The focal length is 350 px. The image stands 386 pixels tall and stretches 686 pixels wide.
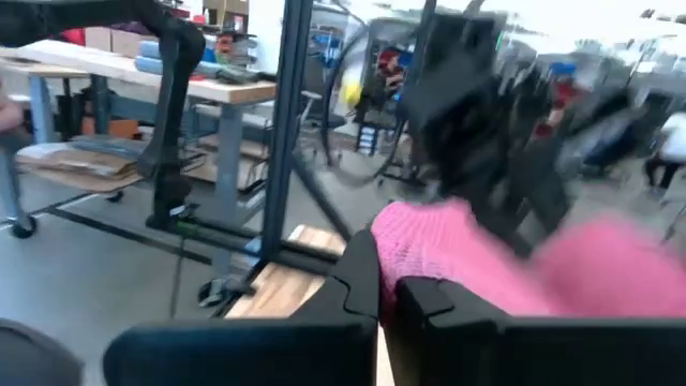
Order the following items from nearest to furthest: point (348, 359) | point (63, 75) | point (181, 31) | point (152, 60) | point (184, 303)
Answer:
point (348, 359) → point (181, 31) → point (152, 60) → point (184, 303) → point (63, 75)

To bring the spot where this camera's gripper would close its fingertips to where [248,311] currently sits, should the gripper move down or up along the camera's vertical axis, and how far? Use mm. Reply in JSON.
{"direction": "down", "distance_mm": 173}

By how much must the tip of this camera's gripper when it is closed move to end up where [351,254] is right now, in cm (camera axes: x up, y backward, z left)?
(0.3, 2.3, 0.8)

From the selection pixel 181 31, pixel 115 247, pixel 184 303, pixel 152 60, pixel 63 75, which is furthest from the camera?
pixel 63 75

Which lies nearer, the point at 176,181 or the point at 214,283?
the point at 176,181

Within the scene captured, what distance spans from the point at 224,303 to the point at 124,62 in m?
1.31

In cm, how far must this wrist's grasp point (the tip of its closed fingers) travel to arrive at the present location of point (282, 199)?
55.1

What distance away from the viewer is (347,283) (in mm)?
71

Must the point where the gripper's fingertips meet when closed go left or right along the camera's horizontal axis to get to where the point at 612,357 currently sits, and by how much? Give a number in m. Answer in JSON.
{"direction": "right", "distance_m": 0.017}

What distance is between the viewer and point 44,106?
2.09 m

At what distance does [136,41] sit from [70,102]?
125.0 centimetres

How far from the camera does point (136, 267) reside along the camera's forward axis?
174.6cm

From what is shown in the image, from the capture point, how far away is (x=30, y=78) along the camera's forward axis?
2.00 metres

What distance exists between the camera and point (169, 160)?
0.68 metres

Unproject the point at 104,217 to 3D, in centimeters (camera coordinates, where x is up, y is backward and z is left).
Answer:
(-15.3, -211.3, 145.3)

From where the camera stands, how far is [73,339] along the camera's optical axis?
1315 millimetres

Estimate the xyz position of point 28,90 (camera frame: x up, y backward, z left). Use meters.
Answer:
(0.591, -2.018, 1.833)

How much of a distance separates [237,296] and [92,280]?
1445 mm

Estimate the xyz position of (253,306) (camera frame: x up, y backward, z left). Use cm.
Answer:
(-18.7, -57.1, 14.6)

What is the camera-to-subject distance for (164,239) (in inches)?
78.99

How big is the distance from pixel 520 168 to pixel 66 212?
2562 millimetres

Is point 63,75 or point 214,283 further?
point 63,75

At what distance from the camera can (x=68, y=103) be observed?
2.36m

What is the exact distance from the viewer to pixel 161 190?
691mm

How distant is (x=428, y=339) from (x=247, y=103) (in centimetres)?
139.1

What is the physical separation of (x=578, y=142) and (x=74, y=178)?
78.81 inches

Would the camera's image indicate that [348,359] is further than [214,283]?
No
